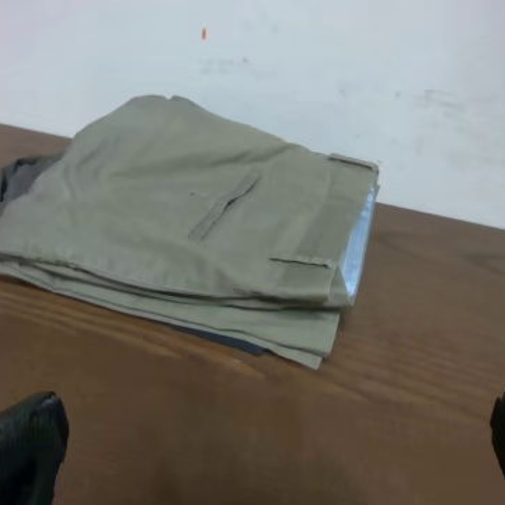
Question: Compute the distance along the gripper's forward axis from the finger tips to the khaki fabric located at <183, 223>. Reply in plain English.
Answer: Counting only the direction the gripper points, the khaki fabric located at <183, 223> is ahead of the jaw tips by 266 millimeters.

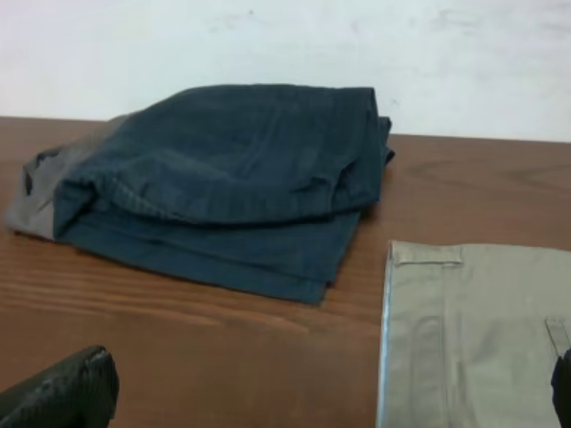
Question: Compute the distance along the gripper's forward axis from the finger tips to the khaki fabric located at <473, 293>. Reply in plain English.
Answer: Counting only the direction the gripper points, the khaki fabric located at <473, 293> is ahead of the jaw tips by 208 millimeters.

